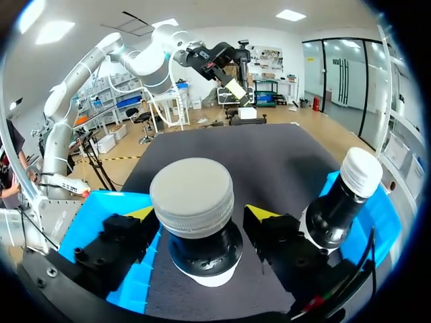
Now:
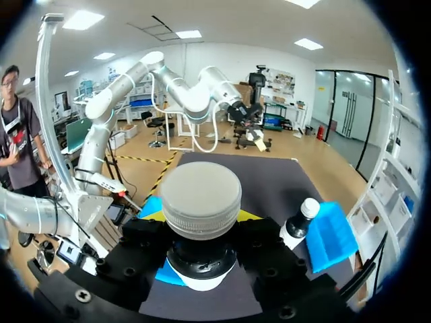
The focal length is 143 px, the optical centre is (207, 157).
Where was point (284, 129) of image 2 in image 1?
[278, 104]
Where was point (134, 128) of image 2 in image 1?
[123, 128]
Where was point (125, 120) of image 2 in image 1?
[114, 122]
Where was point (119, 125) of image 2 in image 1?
[108, 128]
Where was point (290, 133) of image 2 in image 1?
[285, 108]
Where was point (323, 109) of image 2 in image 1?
[315, 80]
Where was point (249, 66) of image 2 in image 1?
hidden
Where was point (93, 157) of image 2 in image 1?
[53, 158]
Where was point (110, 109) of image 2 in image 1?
[67, 101]
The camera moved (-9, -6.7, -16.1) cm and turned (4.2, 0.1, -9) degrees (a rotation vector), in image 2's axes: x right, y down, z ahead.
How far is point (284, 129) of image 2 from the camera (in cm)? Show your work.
In image 1: (278, 104)
Lens distortion: too large to triangulate
Depth ≈ 383.6 cm
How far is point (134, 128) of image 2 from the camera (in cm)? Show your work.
In image 1: (123, 128)
Lens distortion: too large to triangulate
Depth ≈ 292.7 cm
